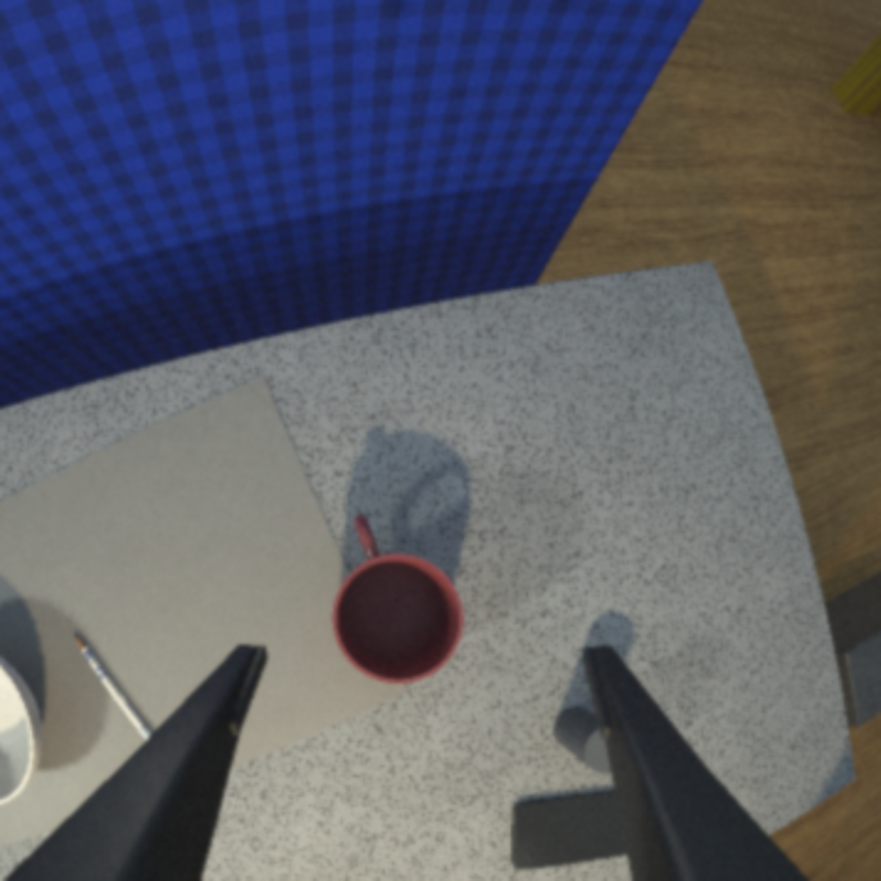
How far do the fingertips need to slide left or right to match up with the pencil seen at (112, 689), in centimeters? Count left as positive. 28.8
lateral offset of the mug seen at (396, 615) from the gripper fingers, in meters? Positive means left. 0.045
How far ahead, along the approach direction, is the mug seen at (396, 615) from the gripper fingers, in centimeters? 28.7
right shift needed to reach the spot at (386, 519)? no
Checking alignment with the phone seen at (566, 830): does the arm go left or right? right
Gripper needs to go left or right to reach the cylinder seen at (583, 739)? right
